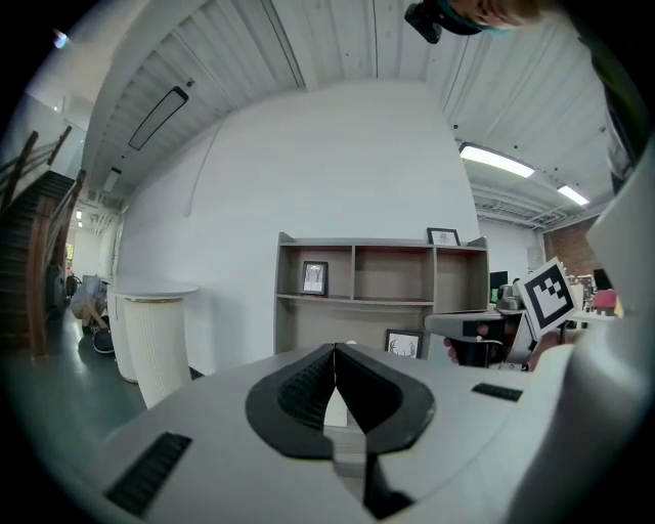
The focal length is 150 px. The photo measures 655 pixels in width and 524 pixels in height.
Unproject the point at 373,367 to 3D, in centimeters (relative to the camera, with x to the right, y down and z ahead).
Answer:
(2.2, 5.4, 7.0)

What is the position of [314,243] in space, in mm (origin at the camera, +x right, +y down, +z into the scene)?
(-62, -85, 604)

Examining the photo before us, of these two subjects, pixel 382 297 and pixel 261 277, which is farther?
pixel 261 277

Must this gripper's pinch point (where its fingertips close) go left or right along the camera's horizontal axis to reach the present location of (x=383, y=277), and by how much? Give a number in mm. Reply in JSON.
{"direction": "right", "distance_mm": 226}

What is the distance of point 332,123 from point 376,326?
4.114 ft

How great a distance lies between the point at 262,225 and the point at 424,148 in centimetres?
103.9

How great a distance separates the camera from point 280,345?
0.625m

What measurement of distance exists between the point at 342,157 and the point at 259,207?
0.564m

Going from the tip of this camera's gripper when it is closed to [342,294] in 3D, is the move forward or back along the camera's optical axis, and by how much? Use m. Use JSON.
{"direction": "forward", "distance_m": 0.579}

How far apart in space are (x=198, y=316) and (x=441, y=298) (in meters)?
1.460

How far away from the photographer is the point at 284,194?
81.5 centimetres

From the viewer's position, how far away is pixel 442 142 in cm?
67.0

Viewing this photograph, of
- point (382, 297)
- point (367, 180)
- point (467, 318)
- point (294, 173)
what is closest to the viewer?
point (467, 318)

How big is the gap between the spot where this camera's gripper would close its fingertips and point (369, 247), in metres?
0.509

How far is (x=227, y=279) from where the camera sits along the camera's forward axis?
0.827 m

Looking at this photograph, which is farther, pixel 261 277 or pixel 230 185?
pixel 230 185

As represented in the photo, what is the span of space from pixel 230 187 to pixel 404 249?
1.156 m

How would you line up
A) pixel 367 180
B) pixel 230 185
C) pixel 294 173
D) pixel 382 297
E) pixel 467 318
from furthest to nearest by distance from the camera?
1. pixel 230 185
2. pixel 294 173
3. pixel 367 180
4. pixel 382 297
5. pixel 467 318

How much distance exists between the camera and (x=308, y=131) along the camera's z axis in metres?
0.847

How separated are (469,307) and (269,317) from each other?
38.93 inches

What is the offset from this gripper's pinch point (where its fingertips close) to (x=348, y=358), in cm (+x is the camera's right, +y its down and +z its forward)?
(0.3, 0.5, -2.3)

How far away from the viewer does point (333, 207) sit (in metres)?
0.749

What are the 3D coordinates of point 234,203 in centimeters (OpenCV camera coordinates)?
(-62.9, -40.6, 88.3)

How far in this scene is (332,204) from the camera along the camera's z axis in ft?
2.469

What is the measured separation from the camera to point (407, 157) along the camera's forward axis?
70.2 cm

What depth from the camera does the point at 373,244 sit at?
559 millimetres
